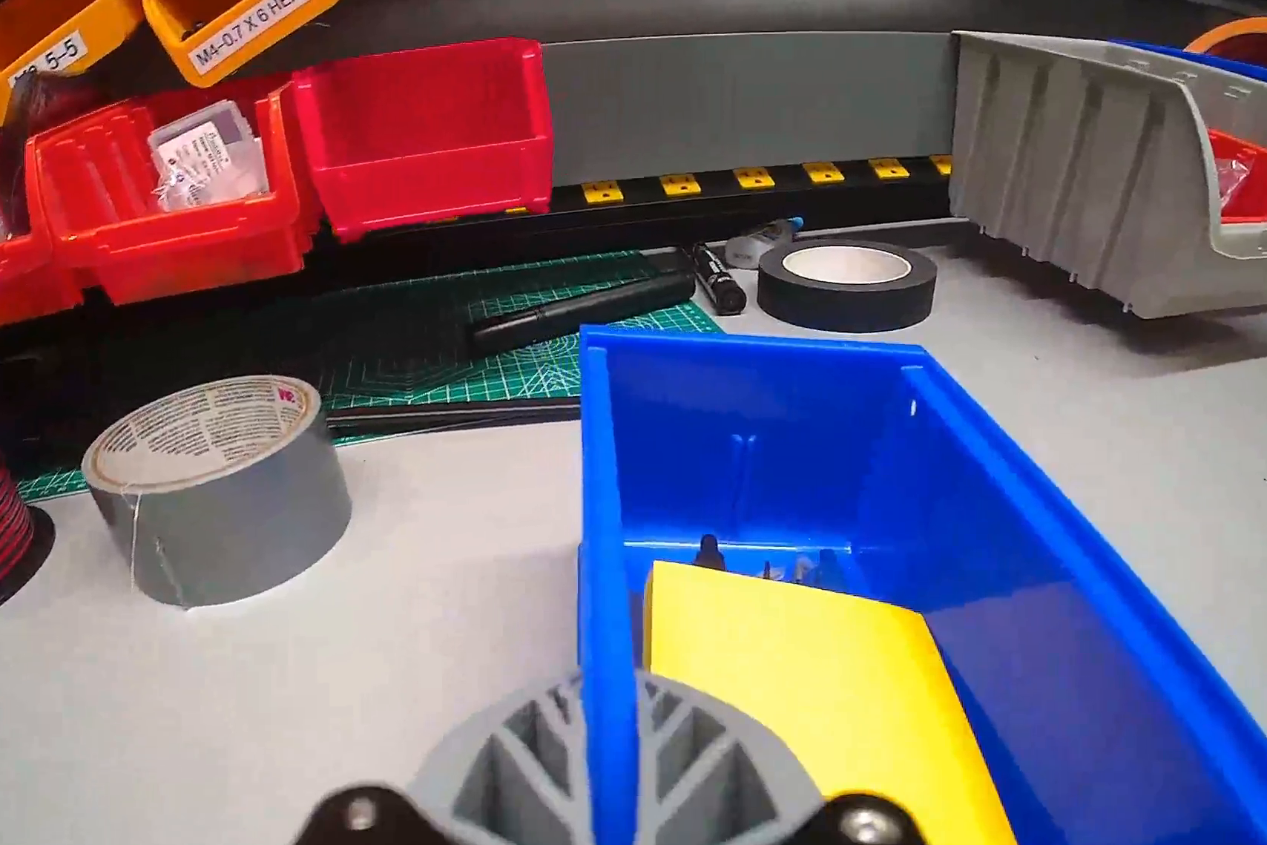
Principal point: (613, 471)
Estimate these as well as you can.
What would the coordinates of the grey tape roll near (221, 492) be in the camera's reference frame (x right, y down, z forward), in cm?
(-13.0, 0.5, 22.7)
